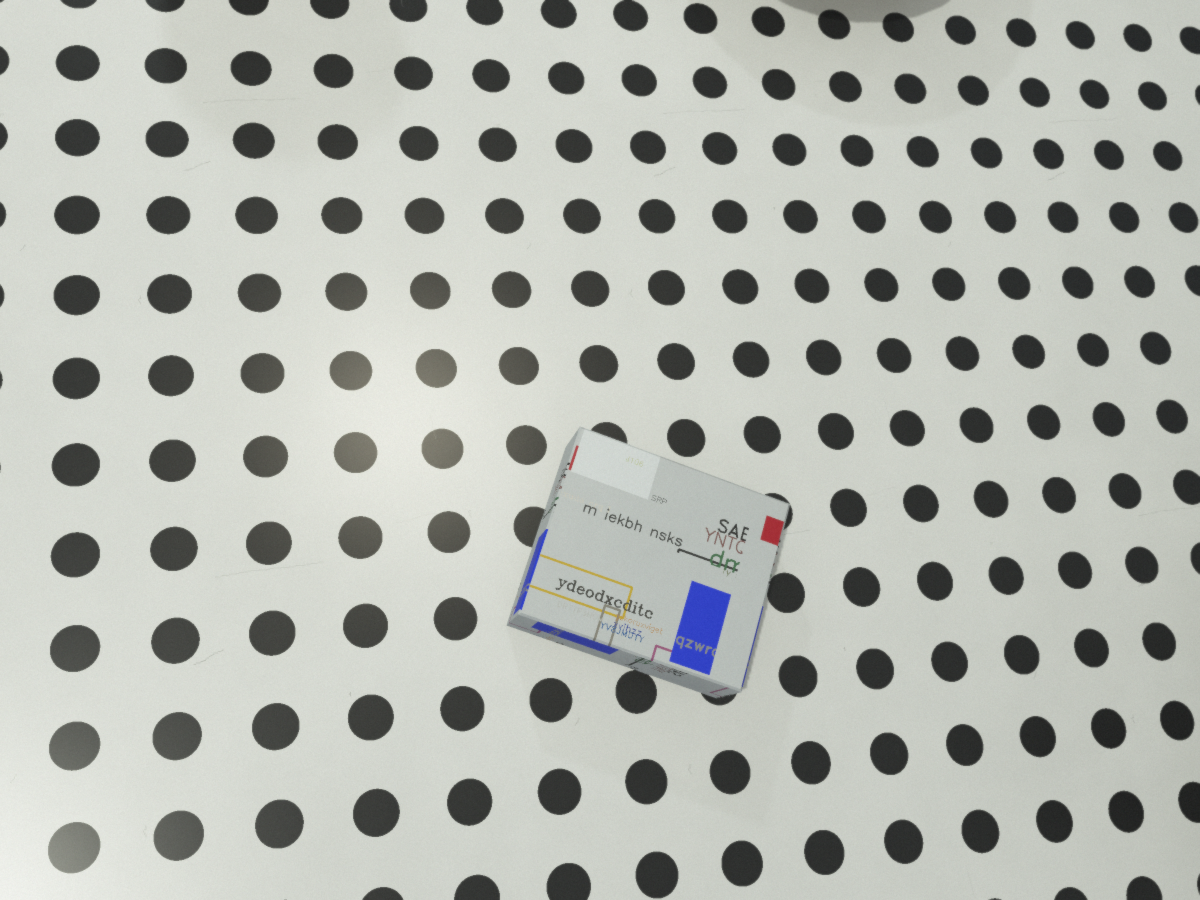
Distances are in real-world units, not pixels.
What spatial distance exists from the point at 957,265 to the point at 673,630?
219 mm

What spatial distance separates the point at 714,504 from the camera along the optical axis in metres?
0.436

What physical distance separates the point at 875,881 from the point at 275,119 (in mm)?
368

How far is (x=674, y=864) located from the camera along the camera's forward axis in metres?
0.426

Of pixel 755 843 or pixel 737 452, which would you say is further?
pixel 737 452

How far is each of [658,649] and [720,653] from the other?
2.2 centimetres

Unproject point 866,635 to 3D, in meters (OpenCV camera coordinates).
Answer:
(0.103, 0.072, 0.465)

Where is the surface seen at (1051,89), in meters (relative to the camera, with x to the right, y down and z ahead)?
(0.211, -0.168, 0.561)

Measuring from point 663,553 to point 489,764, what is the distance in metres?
0.096

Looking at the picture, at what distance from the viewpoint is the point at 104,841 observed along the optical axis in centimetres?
38.8

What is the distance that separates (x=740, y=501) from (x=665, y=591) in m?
0.045

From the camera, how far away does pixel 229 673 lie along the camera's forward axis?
410mm

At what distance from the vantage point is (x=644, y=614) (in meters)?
0.418

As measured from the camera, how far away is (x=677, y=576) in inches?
16.73

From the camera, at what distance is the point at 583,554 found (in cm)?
42.0

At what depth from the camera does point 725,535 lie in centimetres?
43.3

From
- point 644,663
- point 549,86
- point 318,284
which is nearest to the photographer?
point 644,663

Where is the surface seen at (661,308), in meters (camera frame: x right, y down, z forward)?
(0.025, -0.057, 0.485)

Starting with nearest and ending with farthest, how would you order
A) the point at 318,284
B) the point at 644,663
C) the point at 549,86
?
1. the point at 644,663
2. the point at 318,284
3. the point at 549,86

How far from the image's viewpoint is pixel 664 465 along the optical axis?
1.429 feet

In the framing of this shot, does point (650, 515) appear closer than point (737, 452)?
Yes

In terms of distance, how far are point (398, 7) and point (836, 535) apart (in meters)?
0.280
